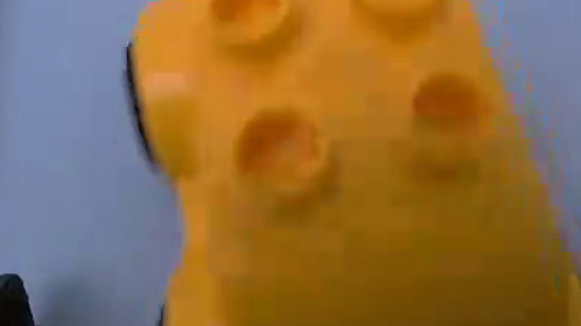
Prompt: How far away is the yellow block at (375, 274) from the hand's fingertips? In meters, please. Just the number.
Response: 0.04

